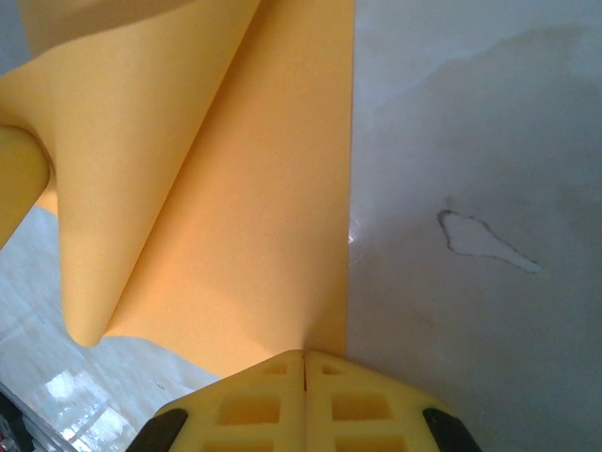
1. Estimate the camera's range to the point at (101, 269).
10 centimetres
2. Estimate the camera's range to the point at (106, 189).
8 centimetres
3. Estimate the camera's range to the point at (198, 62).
6 centimetres
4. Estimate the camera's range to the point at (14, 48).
11 centimetres
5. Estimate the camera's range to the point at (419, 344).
7 centimetres
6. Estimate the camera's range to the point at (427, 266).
7 centimetres
